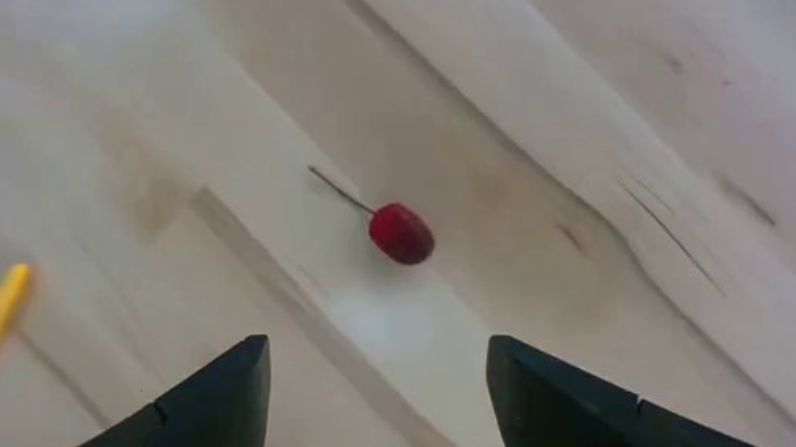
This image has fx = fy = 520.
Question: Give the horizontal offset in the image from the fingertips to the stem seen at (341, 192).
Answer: 1.2 centimeters to the left

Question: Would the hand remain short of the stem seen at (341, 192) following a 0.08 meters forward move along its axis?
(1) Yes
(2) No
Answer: (1)

